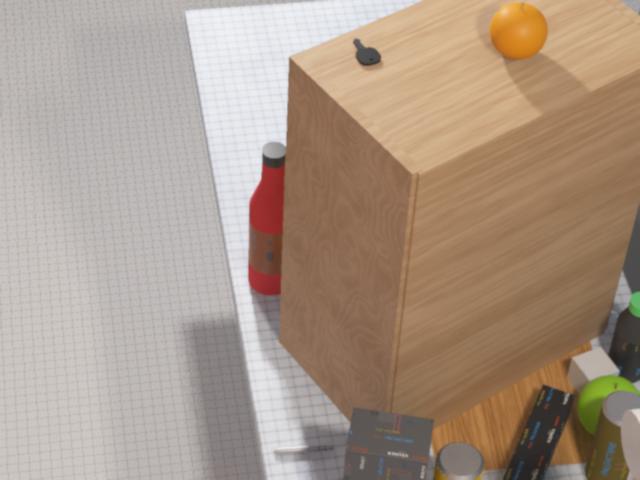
Work out how far the bottle located at (267, 223) is from the camera's viewpoint. [centimetres] -> Depth: 201cm.
What's the range from the camera to the plug located at (301, 449)? [centimetres] -> 193cm.
How much distance separates the camera from the key located at (366, 54)? [centimetres] -> Its depth is about 172cm.
Which of the spot at pixel (110, 438) or the spot at pixel (519, 201) is the shorter distance from the camera? -> Looks like the spot at pixel (519, 201).
From this vantage point, how far off is the cube located at (590, 368)? [centimetres] -> It's about 199cm away.
Does the spot at pixel (280, 415) sit beyond the 400cm mark from the camera? Yes or no? -> No
Which has the larger distance to the camera, the spot at pixel (336, 45) or the spot at pixel (489, 394)? -> The spot at pixel (489, 394), it's more distant.
